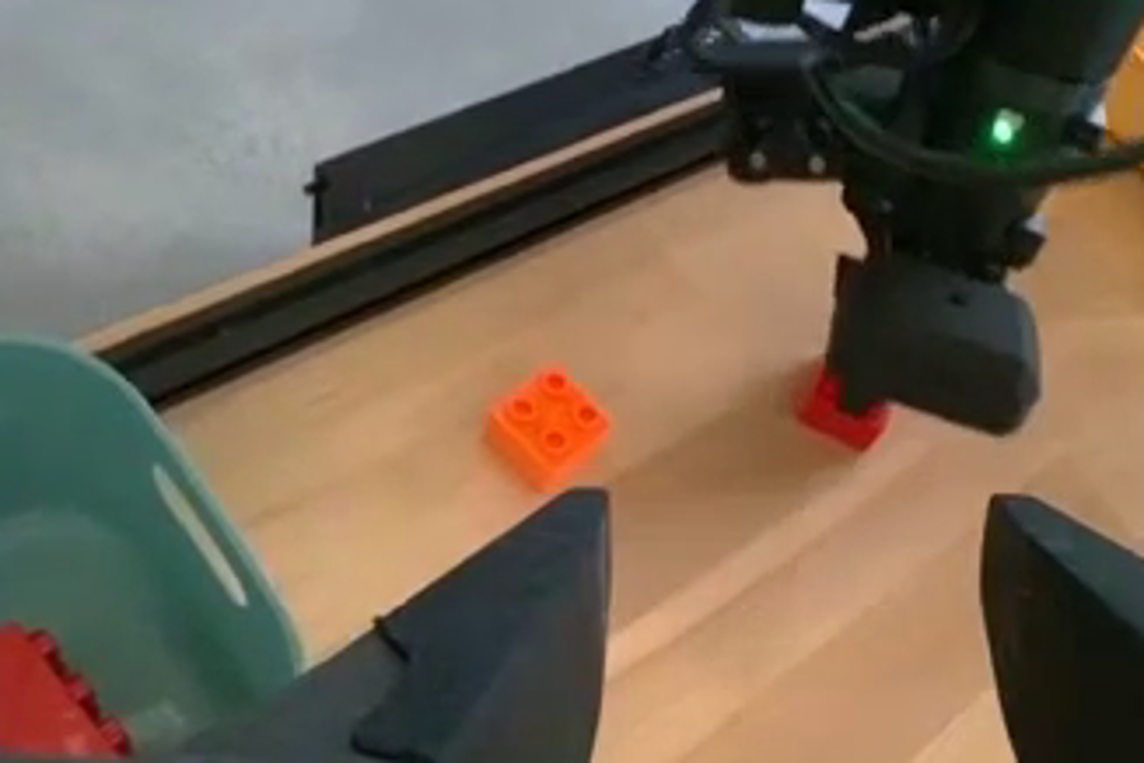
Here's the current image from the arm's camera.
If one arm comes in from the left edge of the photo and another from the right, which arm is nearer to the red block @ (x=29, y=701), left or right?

left

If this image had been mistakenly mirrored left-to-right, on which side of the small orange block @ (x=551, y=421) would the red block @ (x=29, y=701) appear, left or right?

right

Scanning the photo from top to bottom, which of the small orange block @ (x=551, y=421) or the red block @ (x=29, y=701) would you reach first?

the small orange block

